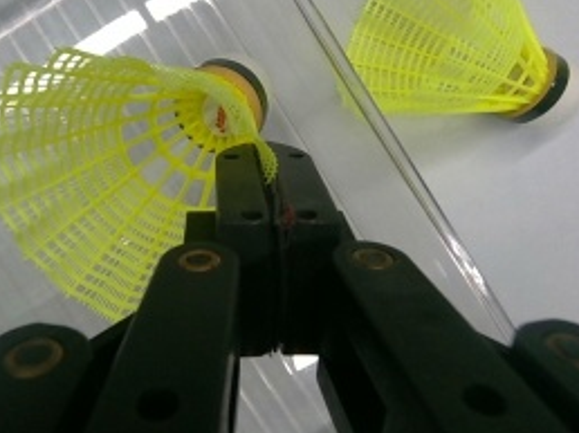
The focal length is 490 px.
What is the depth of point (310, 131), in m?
0.18
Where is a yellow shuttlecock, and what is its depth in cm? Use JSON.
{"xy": [445, 52], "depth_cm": 13.0}
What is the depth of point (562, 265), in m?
0.19
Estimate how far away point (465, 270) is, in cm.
18.7
